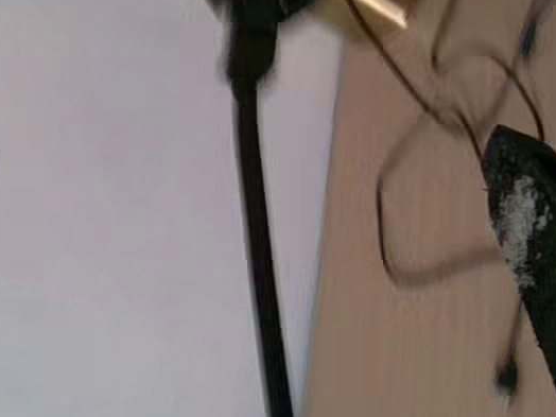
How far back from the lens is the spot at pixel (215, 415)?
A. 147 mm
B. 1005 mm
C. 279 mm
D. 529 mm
D
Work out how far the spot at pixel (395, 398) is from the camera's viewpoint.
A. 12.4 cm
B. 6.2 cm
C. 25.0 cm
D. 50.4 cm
D
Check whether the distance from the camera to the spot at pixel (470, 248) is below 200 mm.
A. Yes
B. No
B
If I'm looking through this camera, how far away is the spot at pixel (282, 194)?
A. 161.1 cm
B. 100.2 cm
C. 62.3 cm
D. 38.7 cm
C
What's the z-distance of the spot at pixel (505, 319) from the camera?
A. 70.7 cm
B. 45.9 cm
B
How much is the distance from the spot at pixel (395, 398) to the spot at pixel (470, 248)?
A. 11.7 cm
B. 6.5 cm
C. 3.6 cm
A
